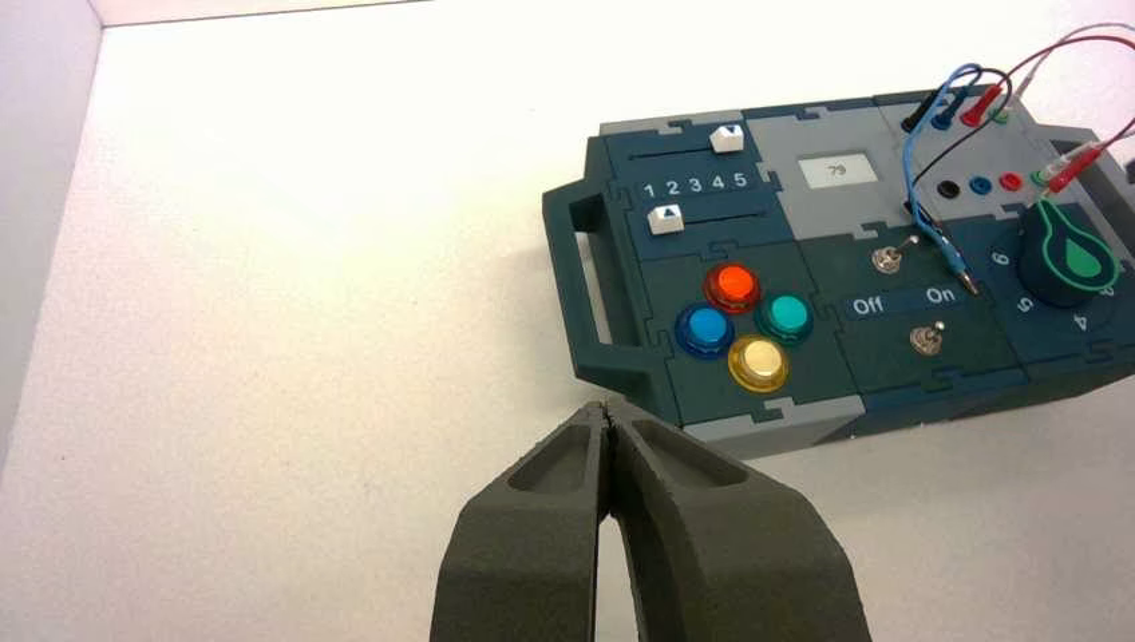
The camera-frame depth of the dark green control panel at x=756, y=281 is 33 cm.
